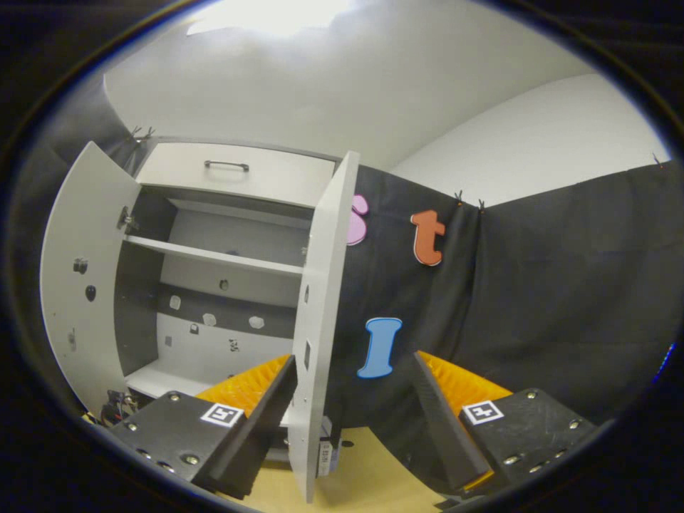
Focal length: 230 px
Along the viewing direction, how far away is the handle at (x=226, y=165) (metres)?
About 0.467 metres.

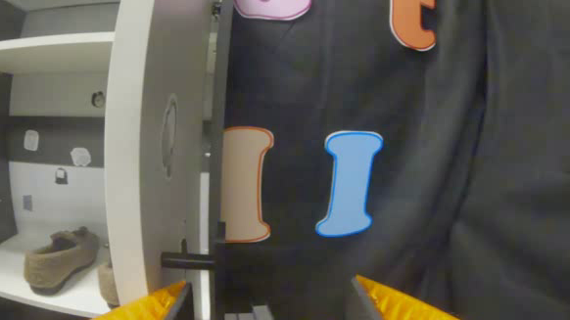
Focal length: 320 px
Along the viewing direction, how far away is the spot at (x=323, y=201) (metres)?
About 0.788 metres.

